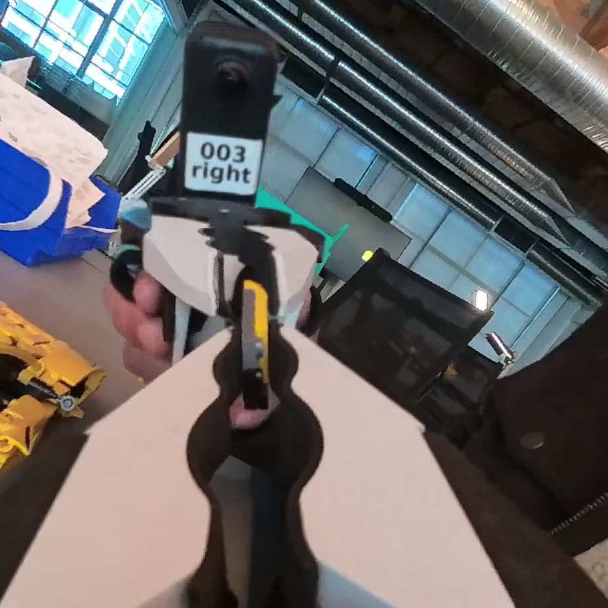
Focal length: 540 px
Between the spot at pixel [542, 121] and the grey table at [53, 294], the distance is 554 cm.
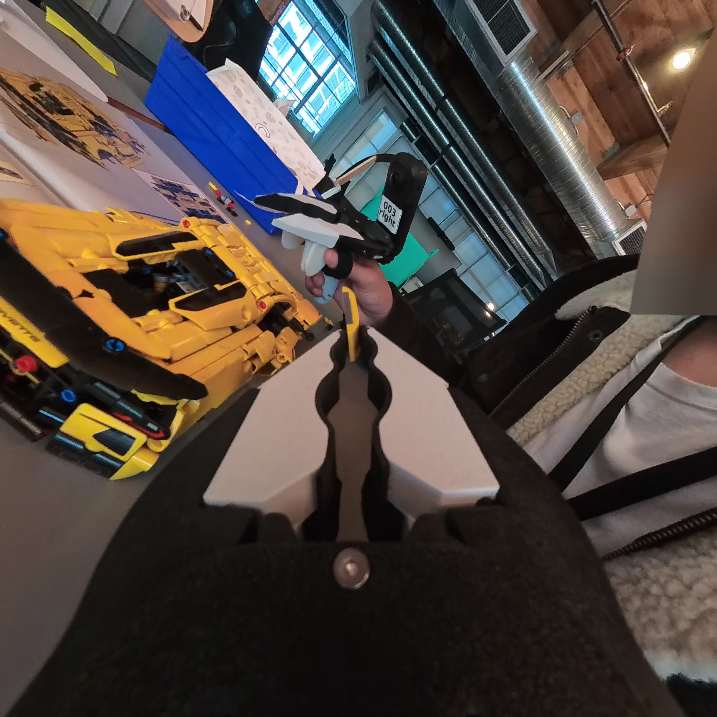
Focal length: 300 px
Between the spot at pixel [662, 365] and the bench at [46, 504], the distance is 42 cm.
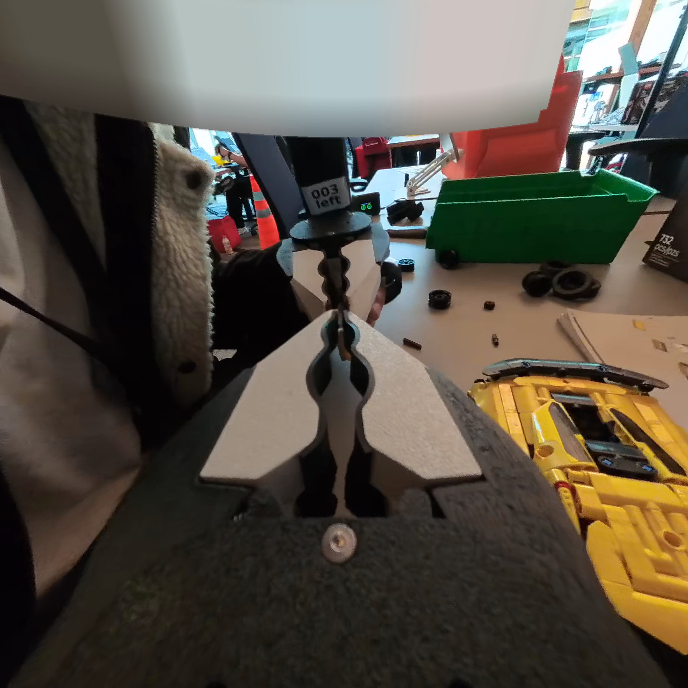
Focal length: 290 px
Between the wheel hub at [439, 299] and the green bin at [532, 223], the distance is 21 cm.
